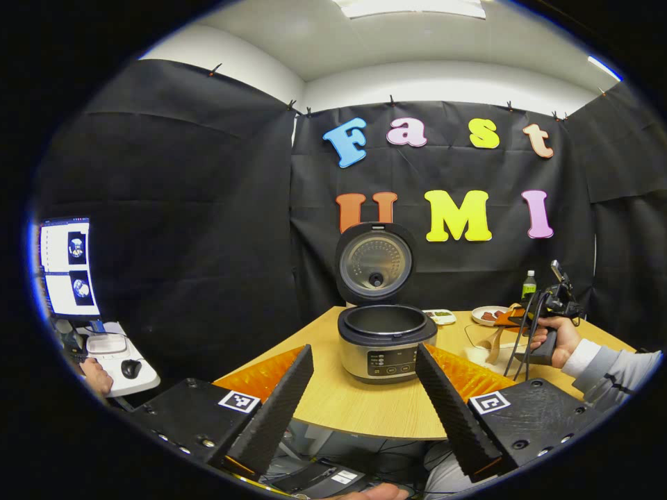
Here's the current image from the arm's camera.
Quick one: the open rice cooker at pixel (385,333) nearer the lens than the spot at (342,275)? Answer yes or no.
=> yes
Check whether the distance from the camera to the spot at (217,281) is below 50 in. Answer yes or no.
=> yes
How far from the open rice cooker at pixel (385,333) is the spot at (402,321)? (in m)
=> 0.099 m
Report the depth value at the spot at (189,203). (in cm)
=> 73.6 cm
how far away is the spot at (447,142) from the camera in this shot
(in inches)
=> 37.0 in
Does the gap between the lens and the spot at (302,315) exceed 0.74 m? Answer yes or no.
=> yes
